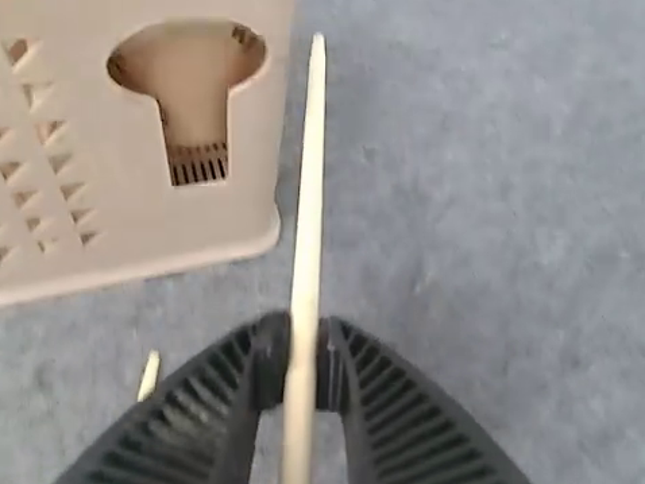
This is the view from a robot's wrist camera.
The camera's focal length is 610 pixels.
- Need depth of the spot at pixel 522,76 from the camera. Use cm. Reply in plain English.
- Around 38.9 cm.
- how far between the spot at pixel 522,76 and the spot at pixel 540,27
Use cm. Reply in plain English.
- Just about 5.7 cm.
- Can you see whether the spot at pixel 196,126 or the spot at pixel 80,18 is farther from the camera? Reply in plain English.
- The spot at pixel 196,126 is further.
- How distant is the spot at pixel 80,18 from the spot at pixel 259,8? Use cm. Reply in plain English.
- Roughly 4.9 cm.
- How far are the spot at pixel 459,115 and the spot at pixel 196,126 from each other? Use cm. Reply in plain English.
- 19.6 cm or so.
